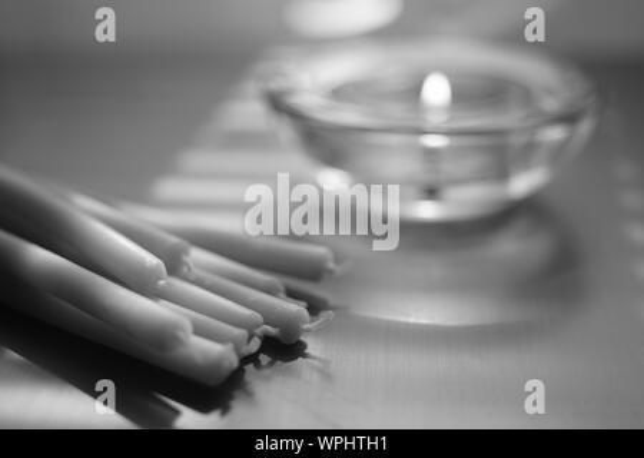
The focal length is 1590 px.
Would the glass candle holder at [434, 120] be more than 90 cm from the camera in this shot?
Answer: No
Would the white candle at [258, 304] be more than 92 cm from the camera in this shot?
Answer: No
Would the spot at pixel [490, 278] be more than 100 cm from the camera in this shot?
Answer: No
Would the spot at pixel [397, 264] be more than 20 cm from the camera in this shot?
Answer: Yes
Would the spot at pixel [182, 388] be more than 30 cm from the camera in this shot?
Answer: Yes
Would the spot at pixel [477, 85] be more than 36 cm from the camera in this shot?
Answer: Yes
